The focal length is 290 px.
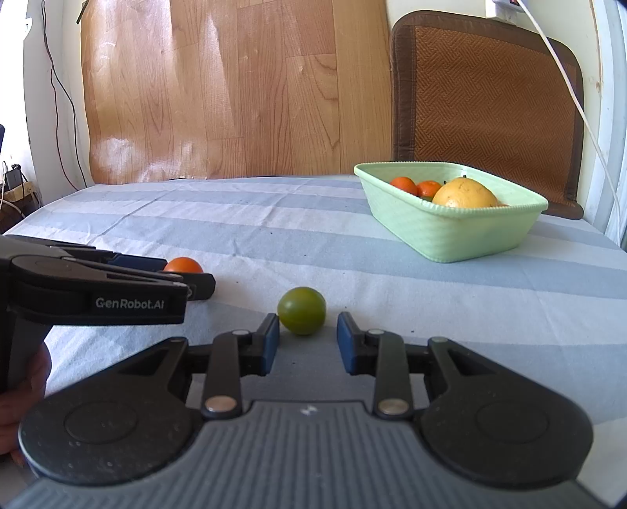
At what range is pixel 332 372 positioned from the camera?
0.468 feet

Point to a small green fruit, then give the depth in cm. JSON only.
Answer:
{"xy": [302, 310], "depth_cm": 14.1}

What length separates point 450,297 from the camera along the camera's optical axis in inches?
7.33

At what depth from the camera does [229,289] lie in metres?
0.21

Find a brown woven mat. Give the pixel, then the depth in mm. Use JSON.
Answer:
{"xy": [490, 94], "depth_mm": 355}

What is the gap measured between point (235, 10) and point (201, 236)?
1.454 feet

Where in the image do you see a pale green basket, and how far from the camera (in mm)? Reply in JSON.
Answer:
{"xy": [451, 231], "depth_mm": 200}

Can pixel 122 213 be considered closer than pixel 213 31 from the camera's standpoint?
Yes

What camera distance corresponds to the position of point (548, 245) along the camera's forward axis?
244mm

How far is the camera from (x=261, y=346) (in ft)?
0.31

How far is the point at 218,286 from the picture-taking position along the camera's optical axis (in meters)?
0.21

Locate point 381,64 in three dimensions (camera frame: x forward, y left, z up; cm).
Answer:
(39.4, -12.2, 30.4)

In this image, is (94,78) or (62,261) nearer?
(62,261)

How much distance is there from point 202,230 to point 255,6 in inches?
16.77

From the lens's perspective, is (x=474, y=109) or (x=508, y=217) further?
(x=474, y=109)

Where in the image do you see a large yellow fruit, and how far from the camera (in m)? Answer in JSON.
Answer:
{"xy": [464, 193], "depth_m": 0.209}

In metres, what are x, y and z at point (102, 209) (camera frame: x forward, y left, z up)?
(0.410, 0.352, 0.072)

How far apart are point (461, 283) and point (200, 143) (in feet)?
1.77

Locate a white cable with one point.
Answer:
[581,113]

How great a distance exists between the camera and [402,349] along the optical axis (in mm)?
82

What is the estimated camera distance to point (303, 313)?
5.57 inches

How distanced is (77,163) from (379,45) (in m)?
0.84
